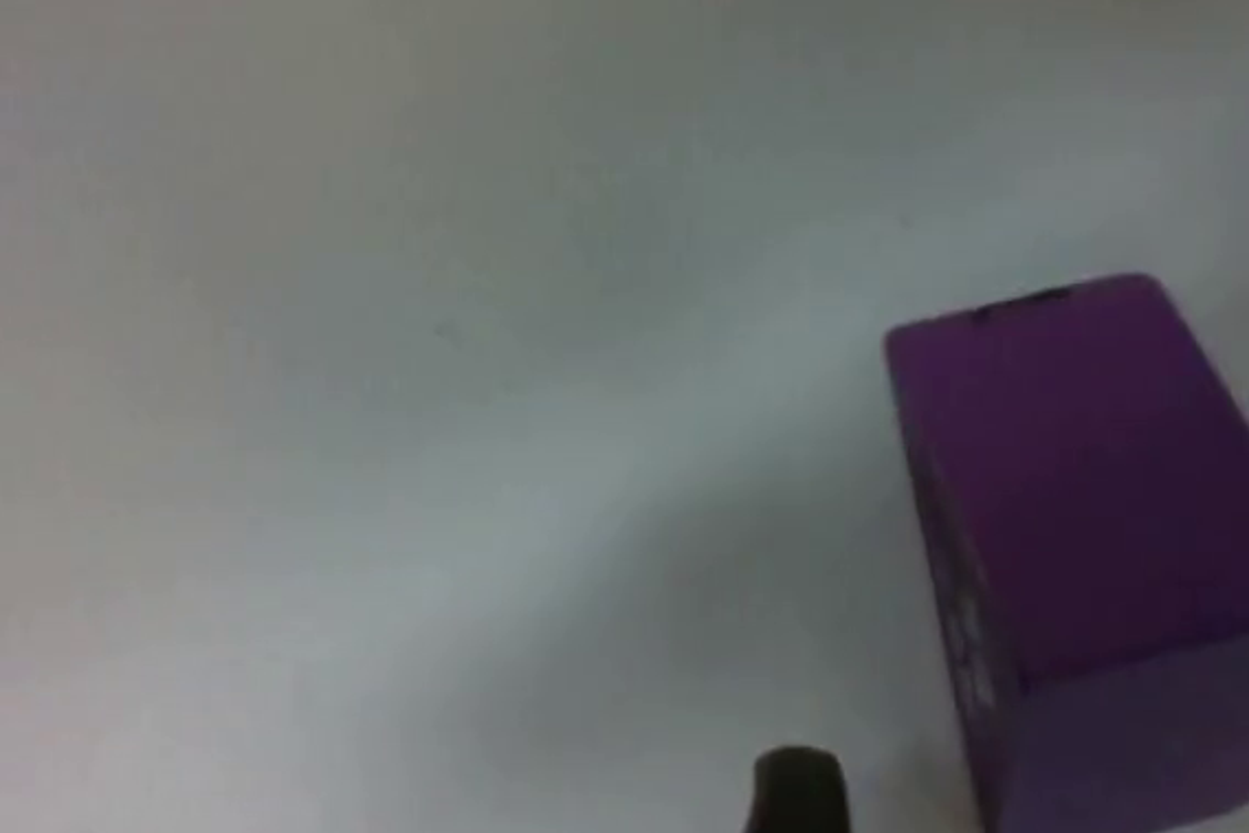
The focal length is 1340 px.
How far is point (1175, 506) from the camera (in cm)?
12.3
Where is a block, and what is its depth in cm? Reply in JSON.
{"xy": [1100, 557], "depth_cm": 12.1}
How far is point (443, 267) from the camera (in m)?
0.139
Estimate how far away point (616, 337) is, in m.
0.142
